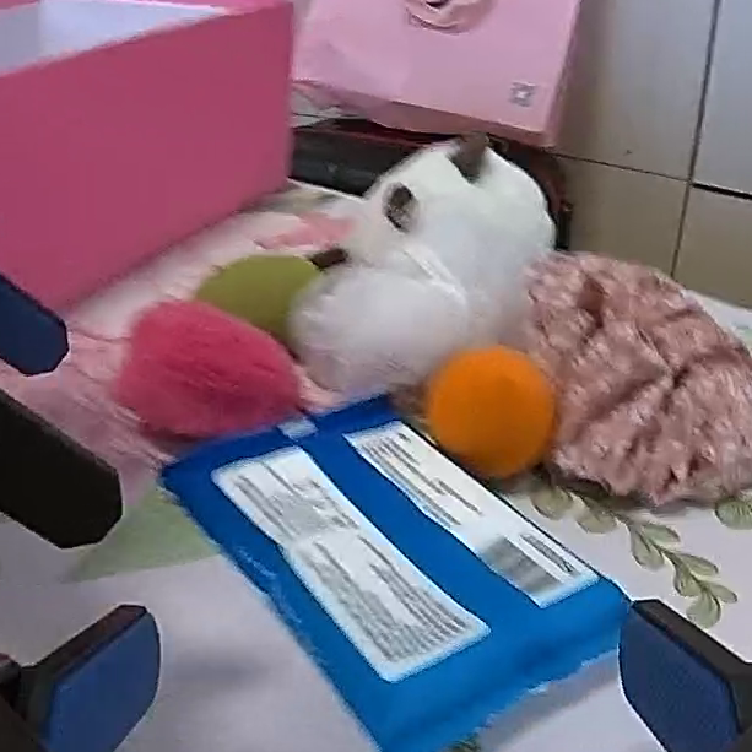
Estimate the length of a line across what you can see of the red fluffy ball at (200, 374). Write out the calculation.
Physical size: about 6.0 cm
Edge pixels: (127, 353), (301, 403)
Apparent size = sqrt((301 - 127)^2 + (403 - 353)^2) = 181 px
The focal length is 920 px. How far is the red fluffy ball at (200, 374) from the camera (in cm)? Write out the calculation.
Depth = focal length * physical size / apparent size = 920 * 6.0 / 181 = 30.5 cm
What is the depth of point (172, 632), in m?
0.23
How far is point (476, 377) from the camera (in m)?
0.27
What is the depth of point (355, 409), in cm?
29.5
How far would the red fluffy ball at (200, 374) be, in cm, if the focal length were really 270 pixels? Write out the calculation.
Depth = focal length * physical size / apparent size = 270 * 6.0 / 181 = 9.0 cm
